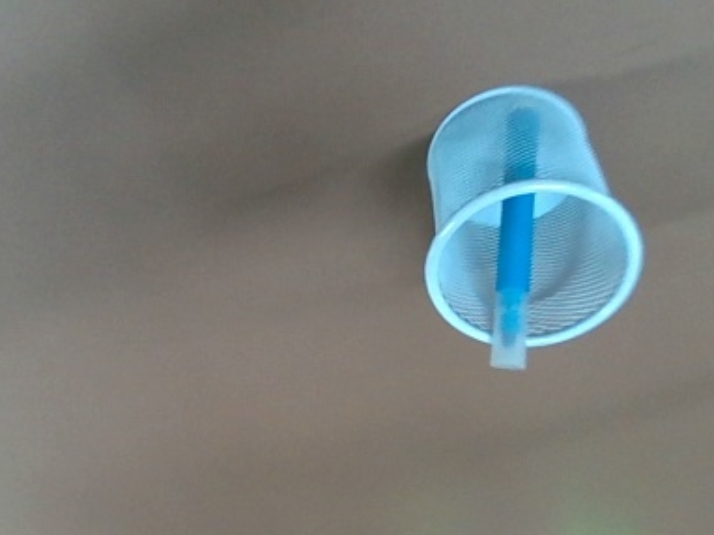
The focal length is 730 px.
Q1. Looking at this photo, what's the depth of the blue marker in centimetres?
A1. 35.0

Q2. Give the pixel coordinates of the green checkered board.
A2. green checkered board not visible

